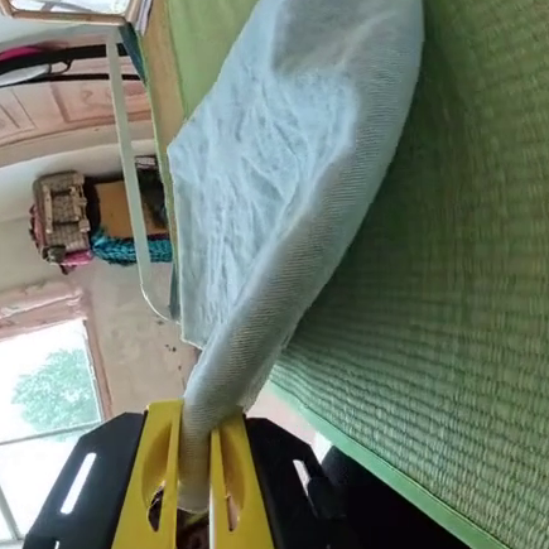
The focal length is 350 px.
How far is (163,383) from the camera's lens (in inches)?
138.90

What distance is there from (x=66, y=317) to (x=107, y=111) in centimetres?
209.8

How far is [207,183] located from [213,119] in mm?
89

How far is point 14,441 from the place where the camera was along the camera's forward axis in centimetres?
295.7

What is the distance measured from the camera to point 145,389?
3448mm

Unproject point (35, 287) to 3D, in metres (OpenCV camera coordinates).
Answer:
(-2.281, -0.032, 3.012)

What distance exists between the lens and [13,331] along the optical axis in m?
2.903

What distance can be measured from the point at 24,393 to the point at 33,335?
2.214 feet

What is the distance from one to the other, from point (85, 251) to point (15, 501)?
332.8cm

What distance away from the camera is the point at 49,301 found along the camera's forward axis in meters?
3.062

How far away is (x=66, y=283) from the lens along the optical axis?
10.344ft

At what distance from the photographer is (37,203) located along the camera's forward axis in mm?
2373

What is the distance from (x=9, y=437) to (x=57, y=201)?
2774 mm

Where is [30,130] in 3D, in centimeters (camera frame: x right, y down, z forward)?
(-139.7, -103.5, 189.1)

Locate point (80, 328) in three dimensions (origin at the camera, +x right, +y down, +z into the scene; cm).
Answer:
(-198.9, 45.8, 329.7)

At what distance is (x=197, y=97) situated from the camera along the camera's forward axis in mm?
637

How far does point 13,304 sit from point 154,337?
1505mm

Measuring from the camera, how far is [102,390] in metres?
3.271
